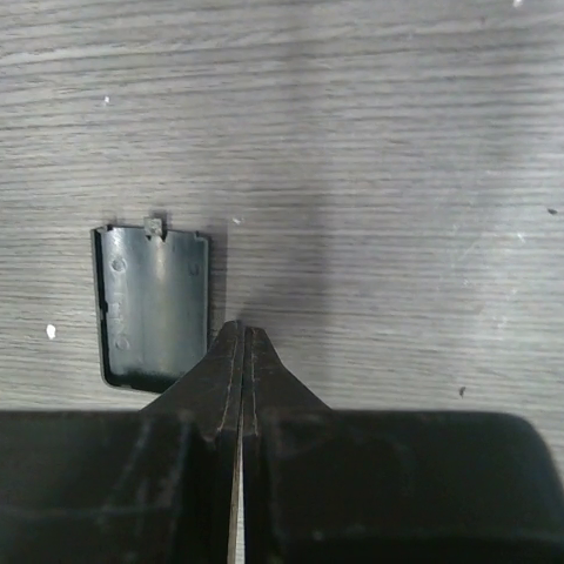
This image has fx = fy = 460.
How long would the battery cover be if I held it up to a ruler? ~6.1cm
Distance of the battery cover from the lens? ~15.2cm
